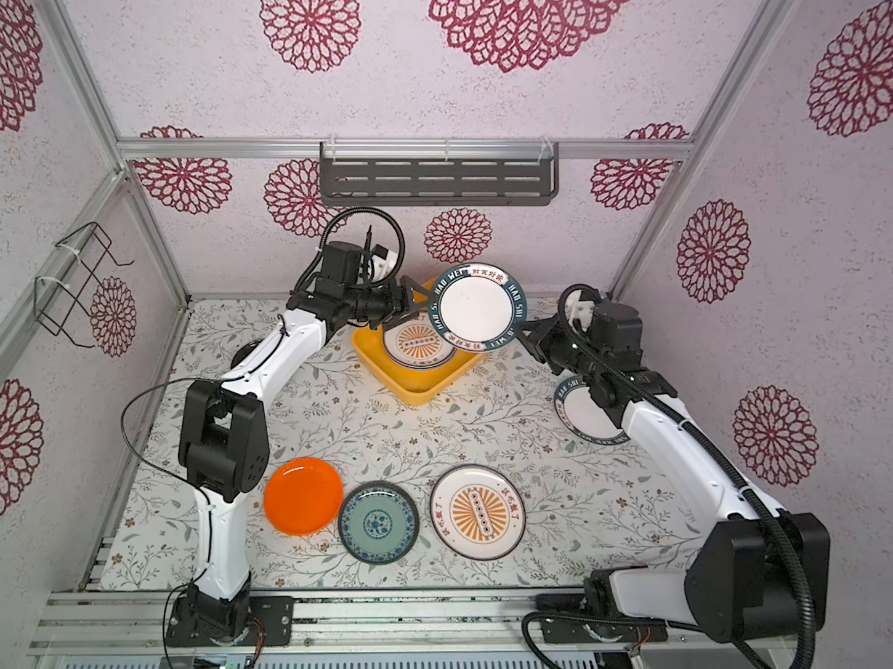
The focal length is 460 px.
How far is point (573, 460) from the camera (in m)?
0.944
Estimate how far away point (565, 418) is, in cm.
99.5
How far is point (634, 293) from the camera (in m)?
1.237
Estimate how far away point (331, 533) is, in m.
0.849
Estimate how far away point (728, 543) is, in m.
0.420
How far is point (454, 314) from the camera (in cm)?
85.4
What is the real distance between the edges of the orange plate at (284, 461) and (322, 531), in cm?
15.8
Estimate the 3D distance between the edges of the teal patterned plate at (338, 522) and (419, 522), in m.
0.151
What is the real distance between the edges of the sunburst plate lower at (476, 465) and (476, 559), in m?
0.170
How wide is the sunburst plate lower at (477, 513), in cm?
18.0
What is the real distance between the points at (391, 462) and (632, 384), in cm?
49.7
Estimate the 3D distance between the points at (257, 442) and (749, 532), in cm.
49.7
